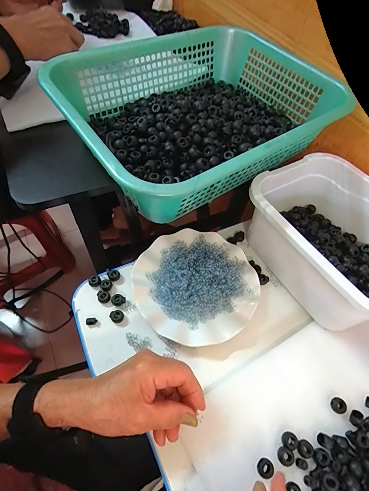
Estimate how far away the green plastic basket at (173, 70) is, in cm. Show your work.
Edge pixels: (125, 196), (339, 81)
Real size: about 36.4 cm
Size in the image = sqrt((339 - 125)^2 + (196 - 81)^2) = 243 px
Focal length: about 270 px
Depth = focal length * real size / size in the image = 270 * 36.4 / 243 = 40.4 cm
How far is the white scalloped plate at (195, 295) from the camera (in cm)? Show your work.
Edge pixels: (132, 288), (260, 288)
Real size: about 19.4 cm
Size in the image = 260 - 132 = 128 px
Depth = focal length * real size / size in the image = 270 * 19.4 / 128 = 40.9 cm
